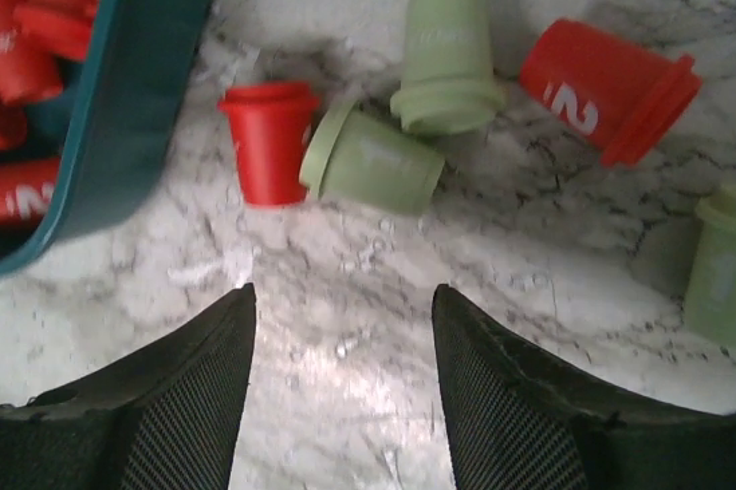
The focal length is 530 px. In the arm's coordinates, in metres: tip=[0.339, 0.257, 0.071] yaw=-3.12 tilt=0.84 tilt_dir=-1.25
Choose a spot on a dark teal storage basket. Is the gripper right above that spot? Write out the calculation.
Dark teal storage basket: pixel (111, 121)
Where the gripper would land: (385, 273)
Offset right in the picture ≈ -0.078 m
Offset up in the picture ≈ 0.055 m
Picture right, in the arm's axes = (cos(yaw), sin(yaw)) = (cos(-3.12), sin(-3.12)) = (-1.000, -0.022)
Picture up, in the arm's axes = (-sin(yaw), cos(yaw)) = (0.022, -1.000)
Move = offset right × picture right + offset up × picture up = -0.078 × (-1.000, -0.022) + 0.055 × (0.022, -1.000) = (0.079, -0.053) m
Target = tip + move = (0.339, 0.257) + (0.079, -0.053) = (0.418, 0.204) m
Length of the move = √(0.079² + (-0.053)²) = 0.095 m
Lined up (within 0.02 m)? 0.095 ≥ 0.02, so no
